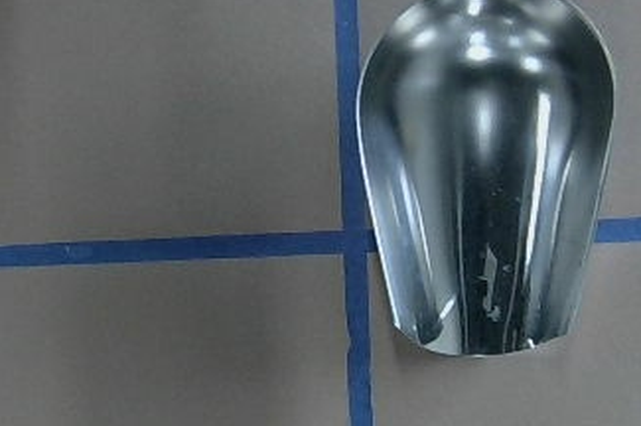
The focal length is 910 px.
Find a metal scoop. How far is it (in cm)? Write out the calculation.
Pixel: (488, 83)
Edge pixels: (367, 62), (610, 62)
Size in pixels = 610 - 367 = 243 px
True size ~ 9.0 cm
Distance = focal length * true size / size in pixels = 910 * 9.0 / 243 = 33.7 cm
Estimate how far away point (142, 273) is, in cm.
39.9
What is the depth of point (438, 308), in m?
0.366
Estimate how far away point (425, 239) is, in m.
0.363
